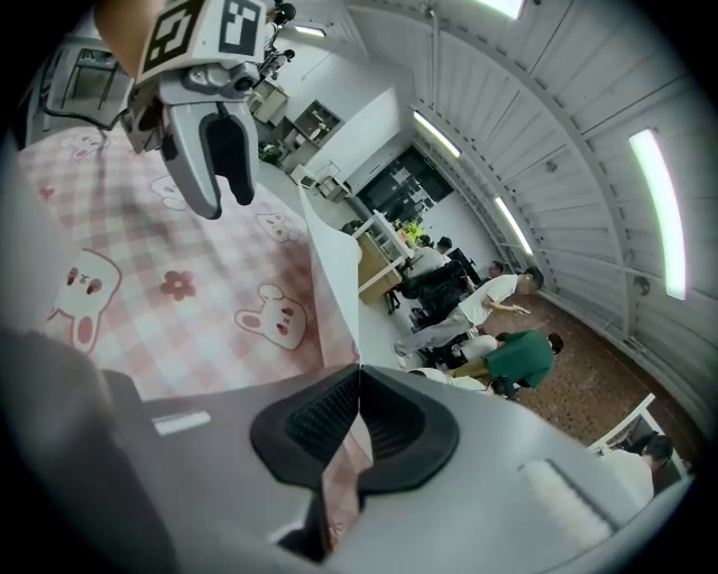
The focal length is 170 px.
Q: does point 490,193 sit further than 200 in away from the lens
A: no
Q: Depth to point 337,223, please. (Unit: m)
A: 2.949 m
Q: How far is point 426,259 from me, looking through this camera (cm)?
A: 210.2 cm
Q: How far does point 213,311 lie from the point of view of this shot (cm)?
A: 13.5 cm
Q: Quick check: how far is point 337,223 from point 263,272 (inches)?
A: 116.1 in
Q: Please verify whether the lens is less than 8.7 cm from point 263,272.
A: no
